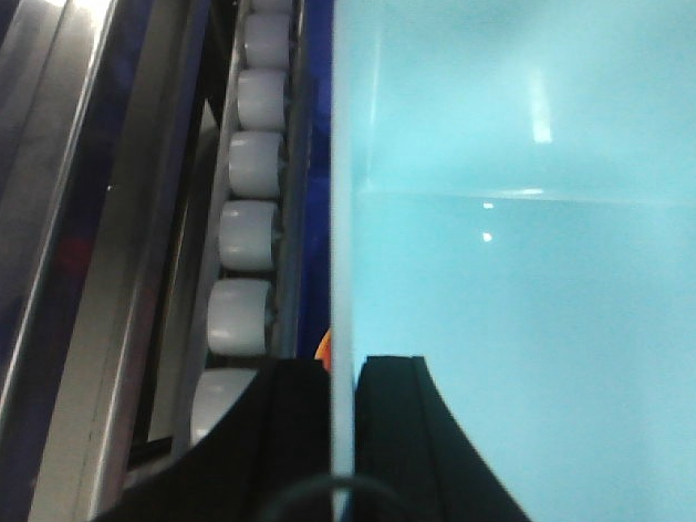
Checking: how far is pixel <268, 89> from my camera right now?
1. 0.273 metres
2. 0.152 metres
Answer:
1.
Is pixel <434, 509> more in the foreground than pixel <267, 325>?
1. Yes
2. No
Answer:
1.
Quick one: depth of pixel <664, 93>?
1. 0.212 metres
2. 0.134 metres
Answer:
1.
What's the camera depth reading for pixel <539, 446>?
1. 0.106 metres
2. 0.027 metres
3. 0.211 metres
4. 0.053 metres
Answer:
3.
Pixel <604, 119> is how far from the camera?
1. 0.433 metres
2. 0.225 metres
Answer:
2.
